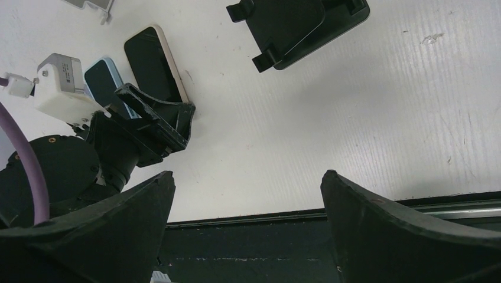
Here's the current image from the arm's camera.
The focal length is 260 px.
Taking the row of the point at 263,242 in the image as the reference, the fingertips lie above it.
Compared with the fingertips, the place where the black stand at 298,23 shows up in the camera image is higher.
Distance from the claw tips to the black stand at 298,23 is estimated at 12.3cm.
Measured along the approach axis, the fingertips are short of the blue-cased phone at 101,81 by 27.7cm.
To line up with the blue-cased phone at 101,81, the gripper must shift left.
